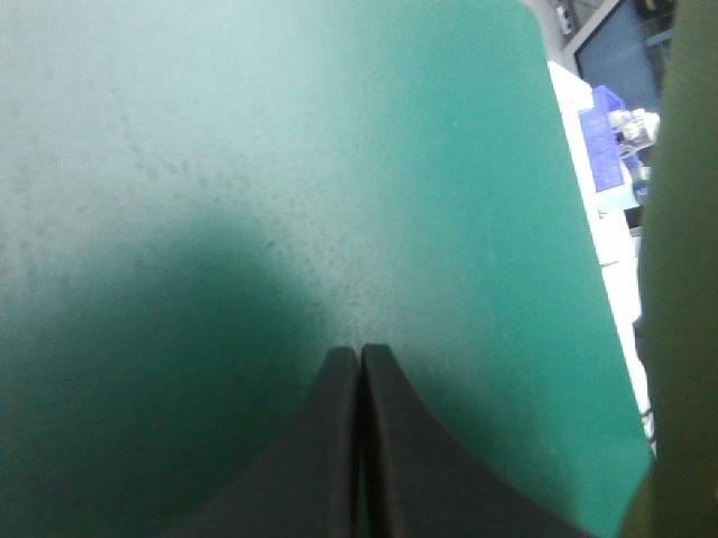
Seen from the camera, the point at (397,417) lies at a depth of 86mm.
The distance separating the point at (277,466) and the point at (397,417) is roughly 21mm.
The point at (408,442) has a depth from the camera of 79mm.
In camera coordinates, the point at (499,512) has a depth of 61mm.
